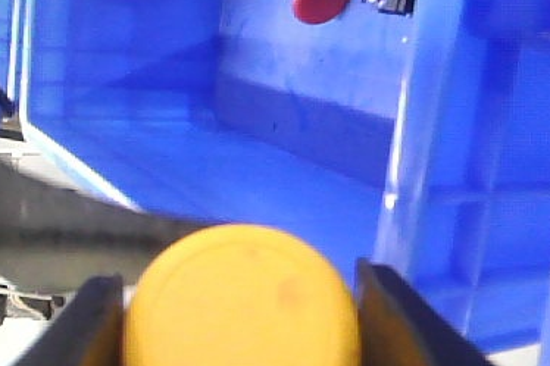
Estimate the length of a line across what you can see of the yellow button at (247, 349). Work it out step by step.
Physical size ≈ 3.3 cm
Opposite edges: (124, 349), (359, 349)
Apparent size = 359 - 124 = 235 px
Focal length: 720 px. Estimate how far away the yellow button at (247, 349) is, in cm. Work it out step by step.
Depth = focal length × physical size / apparent size = 720 × 3.3 / 235 = 10.1 cm
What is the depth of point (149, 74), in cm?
55.2
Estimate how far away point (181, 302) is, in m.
0.101
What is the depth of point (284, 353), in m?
0.098
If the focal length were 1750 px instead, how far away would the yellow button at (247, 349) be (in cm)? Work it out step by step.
Depth = focal length × physical size / apparent size = 1750 × 3.3 / 235 = 24.6 cm
